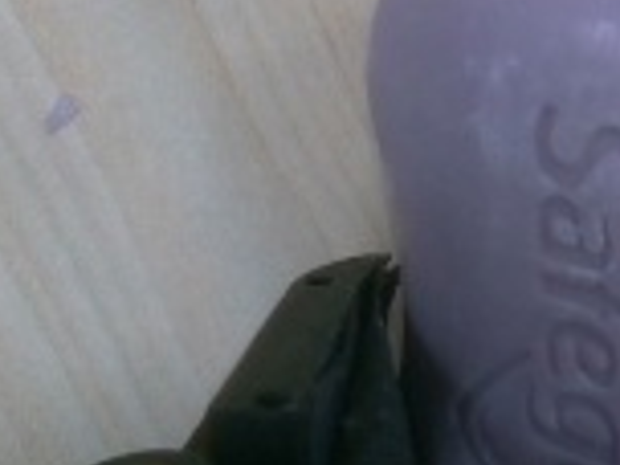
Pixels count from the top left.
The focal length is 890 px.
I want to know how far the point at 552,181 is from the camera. 0.068 metres
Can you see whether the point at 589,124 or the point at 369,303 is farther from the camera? the point at 369,303
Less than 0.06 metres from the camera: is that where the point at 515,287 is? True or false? false
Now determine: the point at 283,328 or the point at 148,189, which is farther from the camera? the point at 148,189
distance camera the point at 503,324 0.073 metres
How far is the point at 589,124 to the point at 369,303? 0.030 metres
